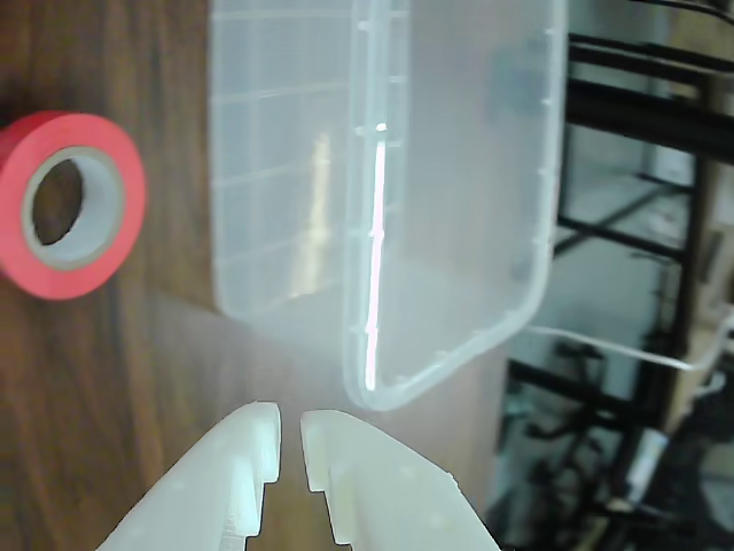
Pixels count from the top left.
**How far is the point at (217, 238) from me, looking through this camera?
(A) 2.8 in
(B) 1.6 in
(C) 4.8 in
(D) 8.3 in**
D

